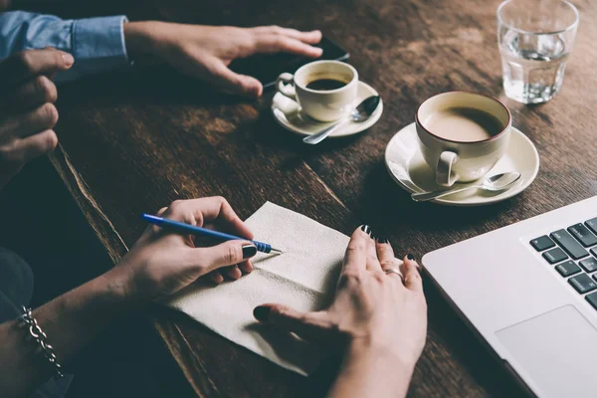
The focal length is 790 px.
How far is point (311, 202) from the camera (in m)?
0.787
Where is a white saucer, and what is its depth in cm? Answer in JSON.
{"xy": [425, 177], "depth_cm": 79.5}
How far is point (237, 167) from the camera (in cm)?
83.7
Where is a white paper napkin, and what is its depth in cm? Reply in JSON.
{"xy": [274, 286], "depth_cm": 70.5}
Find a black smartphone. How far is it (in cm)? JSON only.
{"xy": [284, 63], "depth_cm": 97.2}
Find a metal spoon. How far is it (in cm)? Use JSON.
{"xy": [485, 186], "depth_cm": 76.4}
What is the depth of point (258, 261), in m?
0.731
